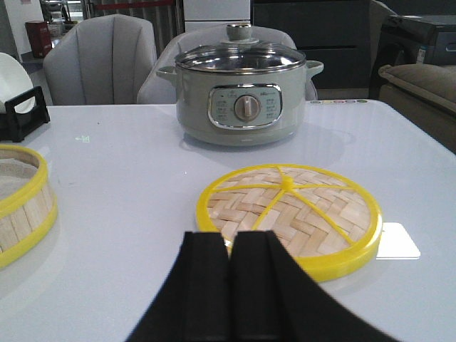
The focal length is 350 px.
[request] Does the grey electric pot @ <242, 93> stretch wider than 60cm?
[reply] no
